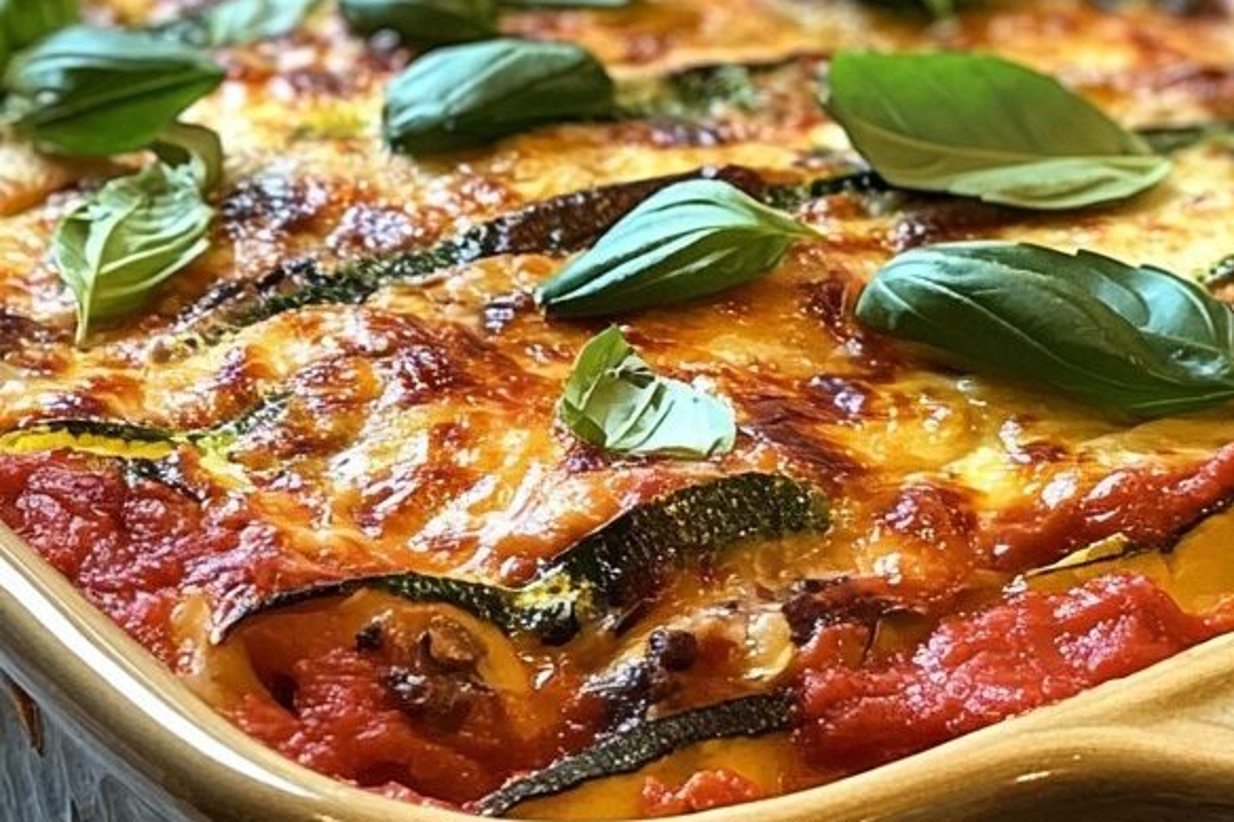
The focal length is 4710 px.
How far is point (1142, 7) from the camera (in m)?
0.736
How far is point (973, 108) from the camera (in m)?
0.646
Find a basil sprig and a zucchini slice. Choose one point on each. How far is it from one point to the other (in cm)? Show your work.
Basil sprig: pixel (1072, 326), depth ≈ 58.6 cm
Zucchini slice: pixel (489, 241), depth ≈ 62.5 cm
Offset in the image plane ≈ 7.5 cm
Depth offset = 62.5 - 58.6 = 3.9 cm
Straight-line distance = √(offset in the image plane² + depth offset²) = √(7.5² + 3.9²) = 8.5 cm
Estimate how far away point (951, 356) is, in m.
0.597
